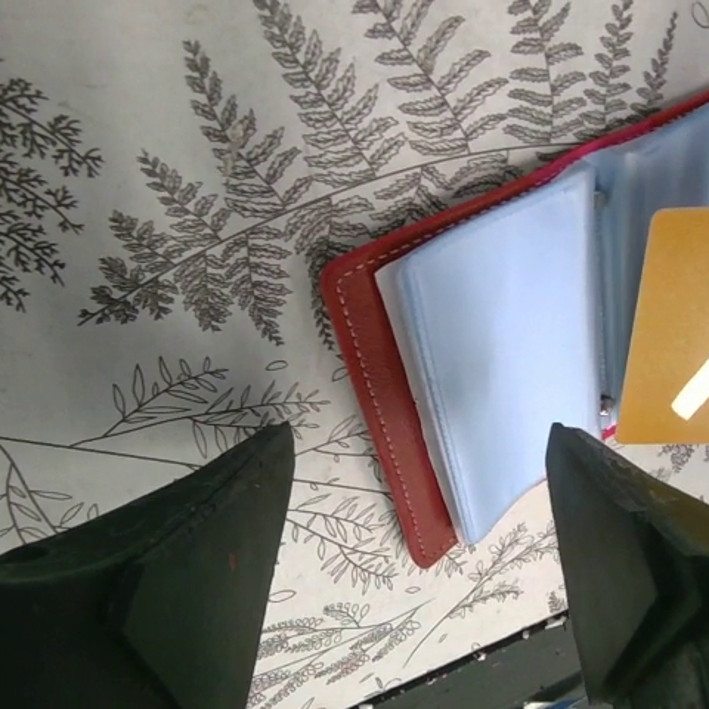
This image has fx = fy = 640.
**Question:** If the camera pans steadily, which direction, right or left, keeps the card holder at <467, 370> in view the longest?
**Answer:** Right

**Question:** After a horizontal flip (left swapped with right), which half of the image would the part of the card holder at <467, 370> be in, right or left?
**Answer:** Left

